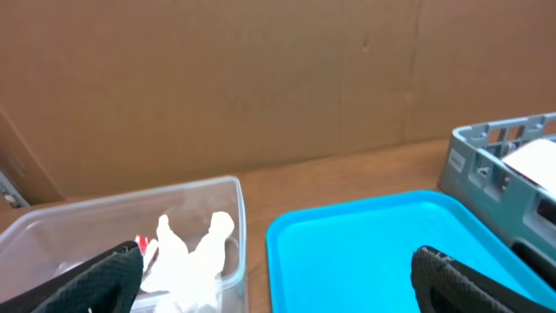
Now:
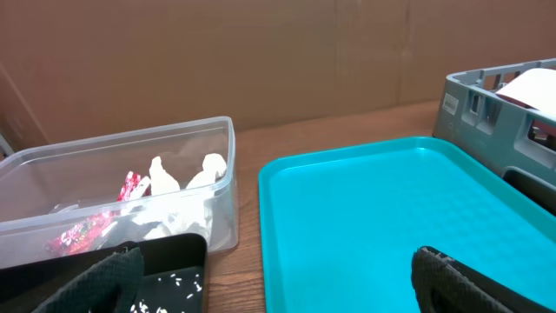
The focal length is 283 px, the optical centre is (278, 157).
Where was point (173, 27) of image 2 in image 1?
[178, 74]
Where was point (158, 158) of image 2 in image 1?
[165, 217]
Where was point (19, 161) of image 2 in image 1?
[25, 225]
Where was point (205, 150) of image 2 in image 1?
[212, 208]
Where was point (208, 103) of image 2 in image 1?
[212, 144]
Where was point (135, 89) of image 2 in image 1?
[138, 133]
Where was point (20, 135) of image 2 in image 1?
[22, 174]
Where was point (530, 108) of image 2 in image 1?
[538, 186]
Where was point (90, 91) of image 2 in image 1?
[93, 135]
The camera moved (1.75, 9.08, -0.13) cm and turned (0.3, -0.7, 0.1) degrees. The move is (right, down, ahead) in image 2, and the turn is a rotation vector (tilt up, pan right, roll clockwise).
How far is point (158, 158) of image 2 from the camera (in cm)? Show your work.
Match in image 1: (165, 217)
Lens distortion: small
With the camera's turn undone = (165, 217) rotated by (-0.3, 0.7, -0.1) degrees = (169, 218)
Disparity in y = 218 − 158 = 60 px
Pixels from centre = 218 − 157 = 61 px
Depth = (focal length × move down − pixels from centre × move ahead) / disparity = (283 × 9.08 − 61 × (-0.13)) / 60 = (2569.64 − (-7.93)) / 60 = 2577.57 / 60 = 43.0 cm
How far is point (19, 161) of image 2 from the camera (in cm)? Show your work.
Match in image 1: (25, 225)
Lens distortion: small
With the camera's turn undone = (25, 225) rotated by (-0.3, 0.7, -0.1) degrees = (31, 226)
Disparity in y = 226 − 161 = 65 px
Pixels from centre = 226 − 157 = 69 px
Depth = (focal length × move down − pixels from centre × move ahead) / disparity = (283 × 9.08 − 69 × (-0.13)) / 65 = (2569.64 − (-8.97)) / 65 = 2578.61 / 65 = 39.7 cm
